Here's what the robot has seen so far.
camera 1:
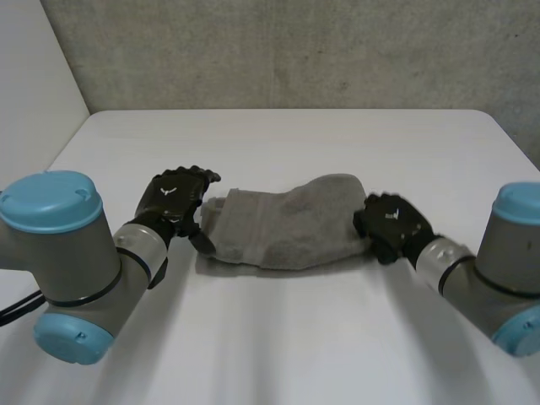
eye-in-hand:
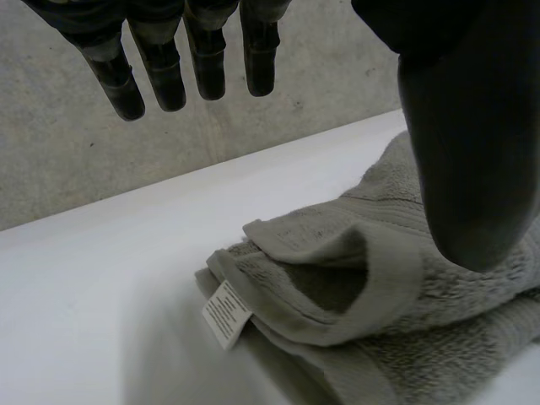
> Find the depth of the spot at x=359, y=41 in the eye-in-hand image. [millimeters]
It's 757mm away.
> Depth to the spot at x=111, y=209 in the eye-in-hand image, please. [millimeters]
Somewhere near 529mm.
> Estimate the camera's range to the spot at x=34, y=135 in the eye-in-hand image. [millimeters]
That's 546mm.
